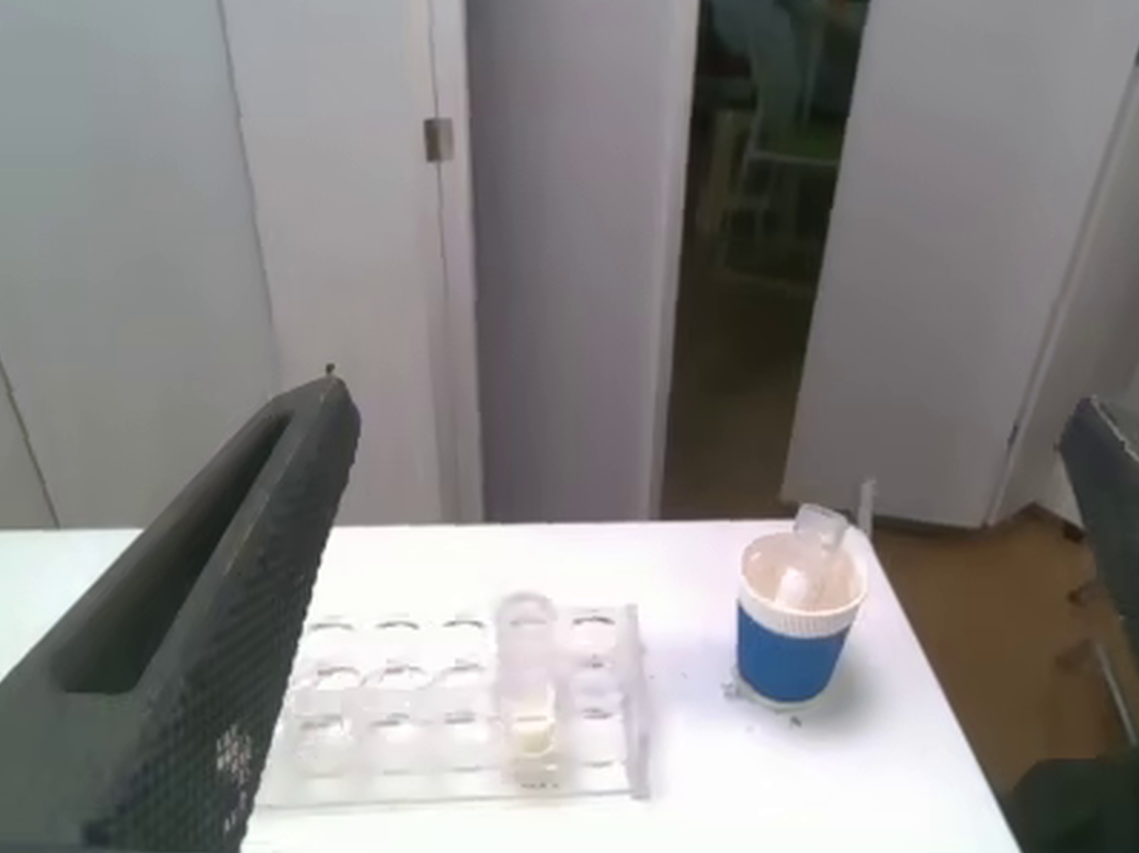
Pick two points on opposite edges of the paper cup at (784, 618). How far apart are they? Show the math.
True span ~ 6.5 cm
Edge pixels: (740, 605), (846, 638)
Span in the image = sqrt((846 - 740)**2 + (638 - 605)**2) = 111 px
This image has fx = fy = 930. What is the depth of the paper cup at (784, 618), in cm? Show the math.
Distance from the camera = focal length * true span / span in the image = 930 * 6.5 / 111 = 54.5 cm
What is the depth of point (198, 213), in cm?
125.5
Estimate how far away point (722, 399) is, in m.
2.345
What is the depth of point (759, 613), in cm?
52.9
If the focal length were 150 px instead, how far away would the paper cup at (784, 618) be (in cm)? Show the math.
Distance from the camera = focal length * true span / span in the image = 150 * 6.5 / 111 = 8.8 cm
